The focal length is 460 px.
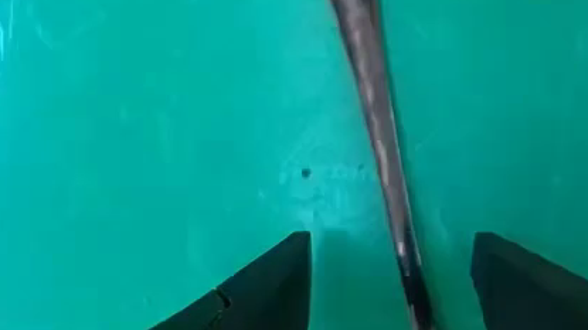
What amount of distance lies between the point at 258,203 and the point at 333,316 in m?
0.033

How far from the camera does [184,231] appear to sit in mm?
123

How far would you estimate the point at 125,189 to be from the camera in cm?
13.1

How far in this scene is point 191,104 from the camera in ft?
0.421

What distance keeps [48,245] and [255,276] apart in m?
0.083

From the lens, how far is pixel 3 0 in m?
0.156

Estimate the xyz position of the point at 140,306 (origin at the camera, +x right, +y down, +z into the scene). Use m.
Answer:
(-0.039, 0.037, 0.124)

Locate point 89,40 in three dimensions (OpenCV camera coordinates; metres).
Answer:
(-0.059, -0.037, 0.143)

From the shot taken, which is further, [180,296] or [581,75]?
[180,296]

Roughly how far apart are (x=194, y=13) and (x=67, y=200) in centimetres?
6.4

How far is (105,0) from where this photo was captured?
0.143 m

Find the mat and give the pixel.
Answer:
(106, 126)

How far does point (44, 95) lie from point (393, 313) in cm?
11.8

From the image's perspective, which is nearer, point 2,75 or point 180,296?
point 180,296

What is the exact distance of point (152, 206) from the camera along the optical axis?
128 millimetres

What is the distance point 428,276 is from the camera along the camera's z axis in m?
0.100

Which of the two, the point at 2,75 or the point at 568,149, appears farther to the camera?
the point at 2,75

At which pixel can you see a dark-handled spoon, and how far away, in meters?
(369,98), 0.109 meters

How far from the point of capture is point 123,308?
0.126 m
